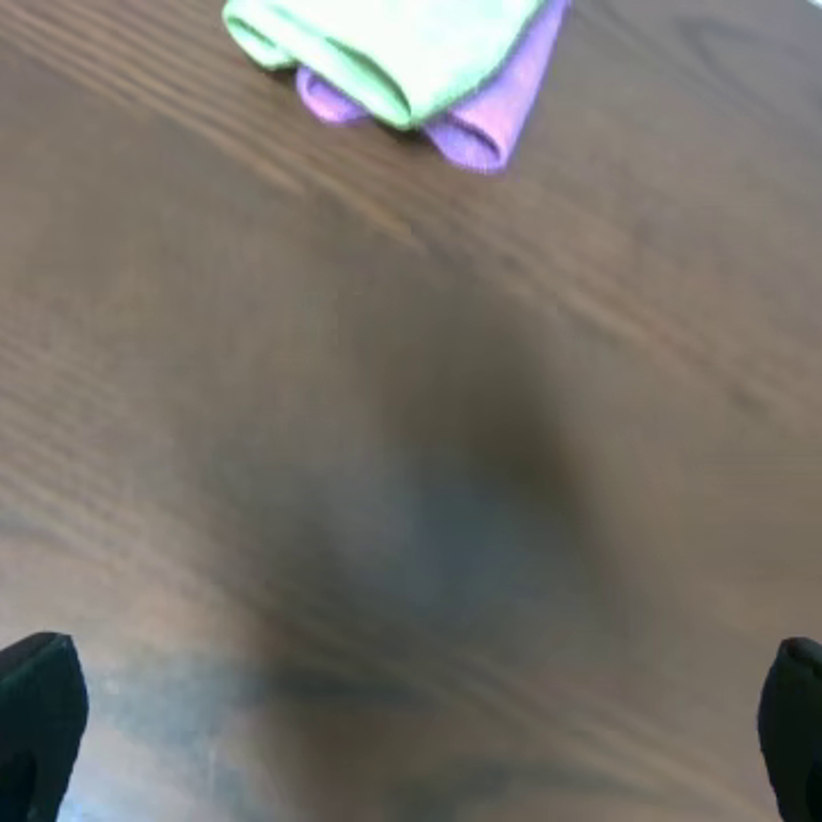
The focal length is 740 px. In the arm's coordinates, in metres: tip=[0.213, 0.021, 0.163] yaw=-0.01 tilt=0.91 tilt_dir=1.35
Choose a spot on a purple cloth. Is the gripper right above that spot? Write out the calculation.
Purple cloth: pixel (473, 133)
Going straight down, the gripper lands at: (269, 720)
Error right in the picture: about 0.073 m
Error up in the picture: about 0.269 m
Picture right, in the arm's axes = (cos(yaw), sin(yaw)) = (cos(-0.01), sin(-0.01)) = (1.000, -0.010)
Picture up, in the arm's axes = (-sin(yaw), cos(yaw)) = (0.010, 1.000)
Move = error right * picture right + error up * picture up = 0.073 * (1.000, -0.010) + 0.269 * (0.010, 1.000) = (0.076, 0.268) m
Target = tip + move = (0.213, 0.021) + (0.076, 0.268) = (0.289, 0.289) m
Length of the move = sqrt(0.076^2 + 0.268^2) = 0.279 m
Lined up (within 0.02 m)? 0.279 >= 0.02, so no
